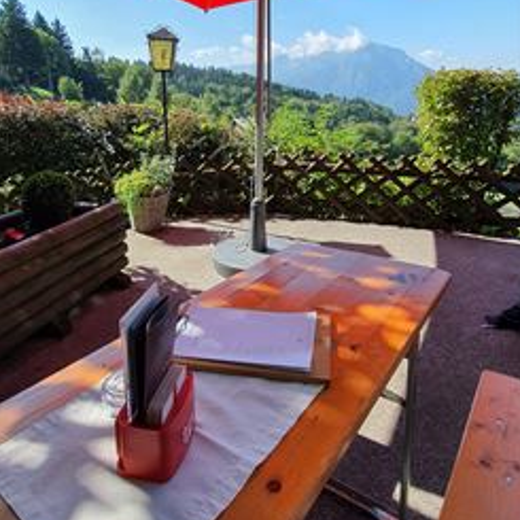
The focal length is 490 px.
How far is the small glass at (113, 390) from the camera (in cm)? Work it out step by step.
Edges: (114, 371), (114, 418)
Actual size ≈ 9.0 cm
Apparent size = 418 − 371 = 47 px
Depth = focal length × actual size ÷ apparent size = 490 × 9.0 ÷ 47 = 93.8 cm
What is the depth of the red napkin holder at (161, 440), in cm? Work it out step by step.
Edges: (189, 371), (122, 477)
Actual size ≈ 18.7 cm
Apparent size = √((189 − 122)² + (477 − 371)²) = 125 px
Depth = focal length × actual size ÷ apparent size = 490 × 18.7 ÷ 125 = 73.3 cm
